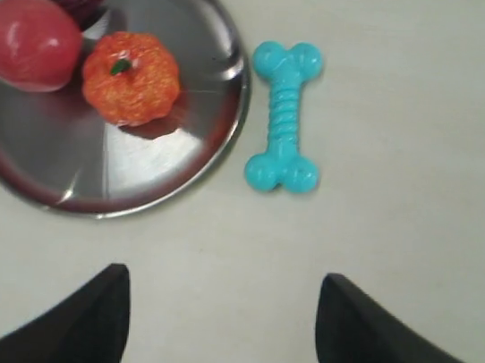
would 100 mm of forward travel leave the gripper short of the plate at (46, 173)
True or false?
true
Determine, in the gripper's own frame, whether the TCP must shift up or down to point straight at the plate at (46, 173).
down
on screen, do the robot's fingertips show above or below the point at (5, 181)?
below
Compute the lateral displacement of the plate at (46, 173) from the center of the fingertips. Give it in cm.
15 cm left
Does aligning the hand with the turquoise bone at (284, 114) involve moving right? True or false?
true
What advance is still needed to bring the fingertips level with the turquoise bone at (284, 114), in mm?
269 mm
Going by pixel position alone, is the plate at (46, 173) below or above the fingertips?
above
